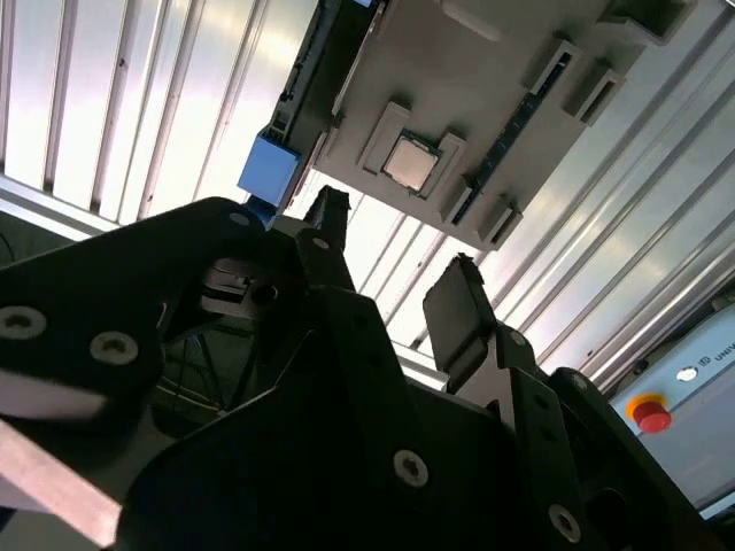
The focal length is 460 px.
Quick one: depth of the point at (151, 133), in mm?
Approximately 358 millimetres.
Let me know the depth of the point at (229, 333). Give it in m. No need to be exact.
1.47 metres, roughly.
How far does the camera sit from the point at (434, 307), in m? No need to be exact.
About 0.15 metres.
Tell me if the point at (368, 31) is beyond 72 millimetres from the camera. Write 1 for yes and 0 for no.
1
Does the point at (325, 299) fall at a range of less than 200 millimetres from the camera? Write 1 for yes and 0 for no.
1
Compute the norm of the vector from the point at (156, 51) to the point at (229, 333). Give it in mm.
Straight line: 1233 millimetres.
